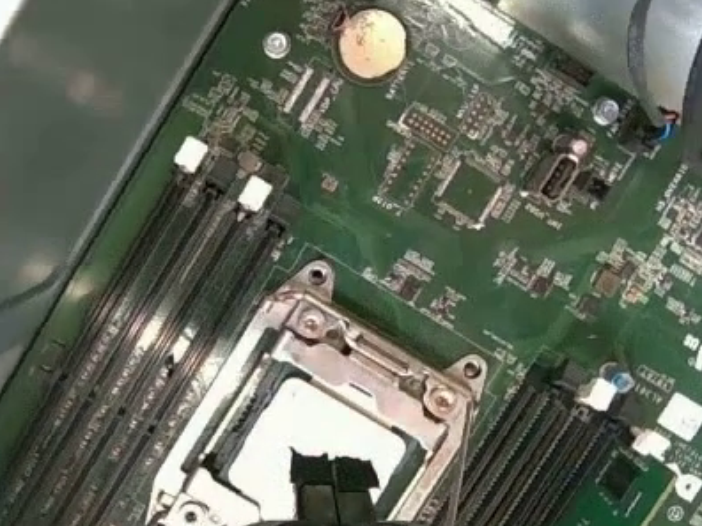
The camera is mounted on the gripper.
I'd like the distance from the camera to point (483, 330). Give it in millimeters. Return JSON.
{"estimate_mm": 226}
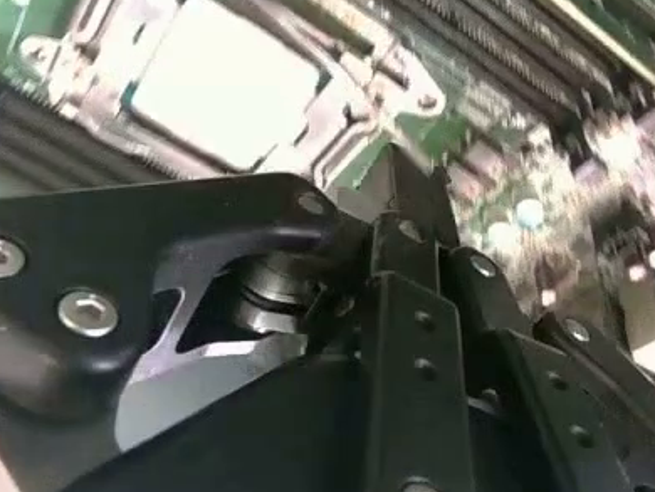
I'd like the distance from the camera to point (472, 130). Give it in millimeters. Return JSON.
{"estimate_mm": 188}
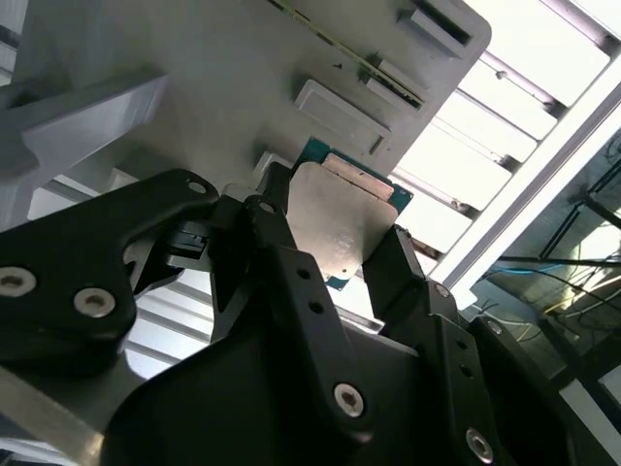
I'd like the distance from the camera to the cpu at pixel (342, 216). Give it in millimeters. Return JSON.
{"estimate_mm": 146}
